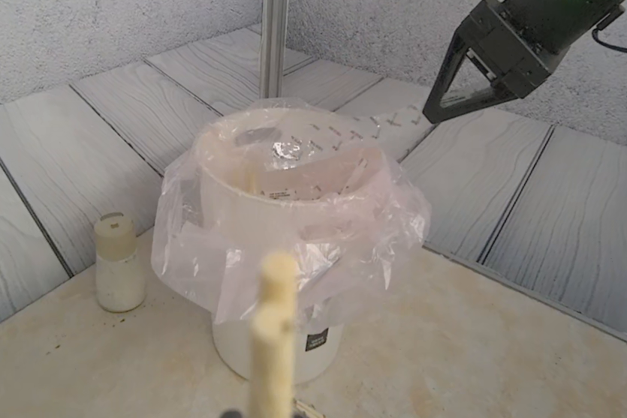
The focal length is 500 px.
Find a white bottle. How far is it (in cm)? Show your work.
Pixel: (119, 266)
Opposite edges: (116, 212), (122, 312)
Apparent span = √((122 - 116)² + (312 - 212)²) = 100 px
True span ≈ 12.0 cm
Depth = focal length · true span / apparent span = 500 · 12.0 / 100 = 60.0 cm
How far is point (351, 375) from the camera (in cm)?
57.5
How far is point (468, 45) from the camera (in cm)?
36.0
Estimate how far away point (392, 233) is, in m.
0.44
